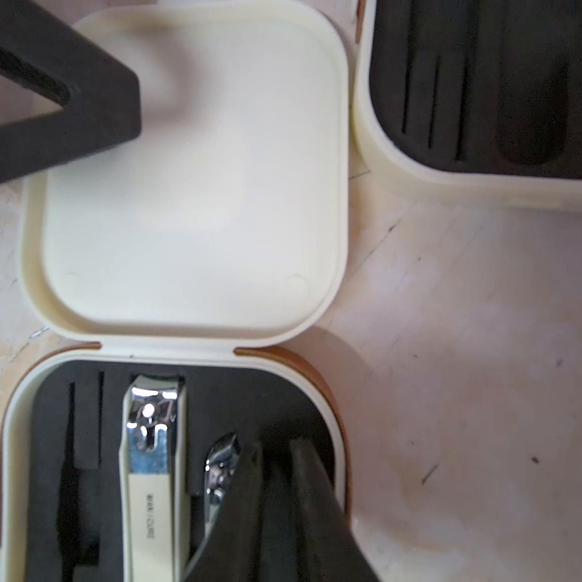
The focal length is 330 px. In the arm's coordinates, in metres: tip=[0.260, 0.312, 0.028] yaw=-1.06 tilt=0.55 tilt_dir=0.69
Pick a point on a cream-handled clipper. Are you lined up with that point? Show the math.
Cream-handled clipper: at (153, 479)
Going straight down, the gripper lands at: (273, 468)
Offset right in the picture: about -0.036 m
Offset up in the picture: about -0.004 m
Picture right, in the arm's axes = (cos(yaw), sin(yaw)) = (cos(-1.06), sin(-1.06)) = (0.489, -0.872)
Picture up, in the arm's axes = (-sin(yaw), cos(yaw)) = (0.872, 0.489)
Move = offset right * picture right + offset up * picture up = -0.036 * (0.489, -0.872) + (-0.004) * (0.872, 0.489) = (-0.021, 0.029) m
New position = tip + move = (0.260, 0.312) + (-0.021, 0.029) = (0.239, 0.341) m
Length of the move = sqrt((-0.021)^2 + 0.029^2) = 0.036 m
Lined up (within 0.02 m)? 0.036 >= 0.02, so no
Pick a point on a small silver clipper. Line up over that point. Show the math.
Small silver clipper: at (220, 469)
Going straight down, the gripper lands at: (273, 468)
Offset right in the picture: about -0.016 m
Offset up in the picture: about 0.000 m
Picture right, in the arm's axes = (cos(yaw), sin(yaw)) = (cos(-1.06), sin(-1.06)) = (0.489, -0.872)
Picture up, in the arm's axes = (-sin(yaw), cos(yaw)) = (0.872, 0.489)
Move = offset right * picture right + offset up * picture up = -0.016 * (0.489, -0.872) + 0.000 * (0.872, 0.489) = (-0.008, 0.014) m
New position = tip + move = (0.260, 0.312) + (-0.008, 0.014) = (0.252, 0.326) m
Length of the move = sqrt((-0.008)^2 + 0.014^2) = 0.016 m
Already lined up (within 0.02 m)? 0.016 < 0.02, so yes
